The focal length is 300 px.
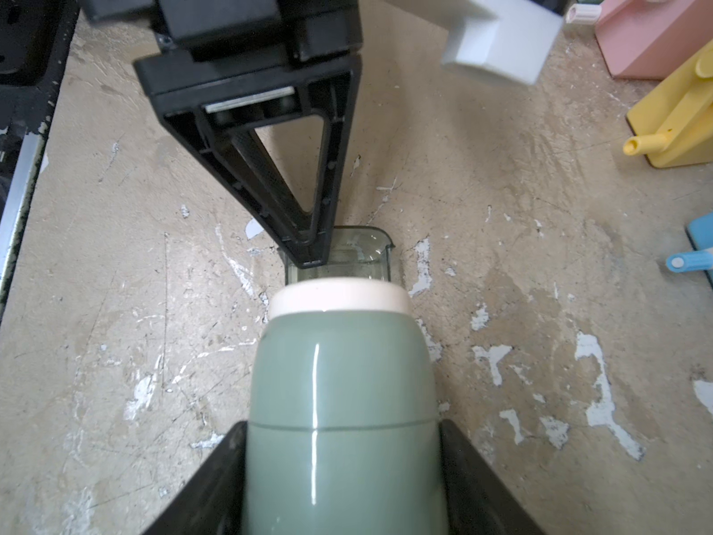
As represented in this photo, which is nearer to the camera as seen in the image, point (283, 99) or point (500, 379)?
point (283, 99)

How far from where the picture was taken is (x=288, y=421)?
0.071 meters

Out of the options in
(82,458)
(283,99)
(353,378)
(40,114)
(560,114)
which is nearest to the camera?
(353,378)

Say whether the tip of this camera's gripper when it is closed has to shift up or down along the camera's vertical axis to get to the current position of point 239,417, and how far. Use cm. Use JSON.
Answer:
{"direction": "down", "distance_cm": 1.8}

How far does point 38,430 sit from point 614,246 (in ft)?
1.080

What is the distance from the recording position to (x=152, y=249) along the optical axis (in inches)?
6.36

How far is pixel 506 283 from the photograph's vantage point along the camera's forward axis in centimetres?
18.3

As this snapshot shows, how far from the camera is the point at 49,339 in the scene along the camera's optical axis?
0.466 feet

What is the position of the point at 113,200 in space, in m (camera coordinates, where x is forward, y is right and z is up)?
(0.167, -0.142, 0.036)

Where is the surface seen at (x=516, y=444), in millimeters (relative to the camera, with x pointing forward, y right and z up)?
(158, 81, -84)

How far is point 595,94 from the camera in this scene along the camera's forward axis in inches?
9.39

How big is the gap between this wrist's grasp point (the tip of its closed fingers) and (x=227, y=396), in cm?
7.9

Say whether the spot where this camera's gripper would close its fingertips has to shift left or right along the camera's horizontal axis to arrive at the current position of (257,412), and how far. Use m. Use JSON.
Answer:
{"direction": "left", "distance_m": 0.021}

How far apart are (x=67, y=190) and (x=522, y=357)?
10.79 inches

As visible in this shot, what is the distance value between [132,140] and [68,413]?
0.477ft

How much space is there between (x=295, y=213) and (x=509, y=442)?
15.4cm

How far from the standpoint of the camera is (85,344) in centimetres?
14.4

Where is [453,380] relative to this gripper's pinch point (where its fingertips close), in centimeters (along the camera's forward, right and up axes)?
(6.8, 5.6, -0.5)

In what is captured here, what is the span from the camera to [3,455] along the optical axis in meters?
0.127

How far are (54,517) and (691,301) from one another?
353 mm

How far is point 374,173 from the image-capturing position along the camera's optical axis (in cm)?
19.4

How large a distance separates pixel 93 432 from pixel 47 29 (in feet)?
0.796

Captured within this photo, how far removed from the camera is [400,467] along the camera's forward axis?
69 millimetres

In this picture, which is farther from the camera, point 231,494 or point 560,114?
point 560,114

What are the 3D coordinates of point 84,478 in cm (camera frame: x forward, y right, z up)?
(12.9, -12.3, -8.8)

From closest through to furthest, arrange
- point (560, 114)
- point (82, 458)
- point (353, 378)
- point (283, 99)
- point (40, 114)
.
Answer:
point (353, 378) < point (283, 99) < point (82, 458) < point (40, 114) < point (560, 114)
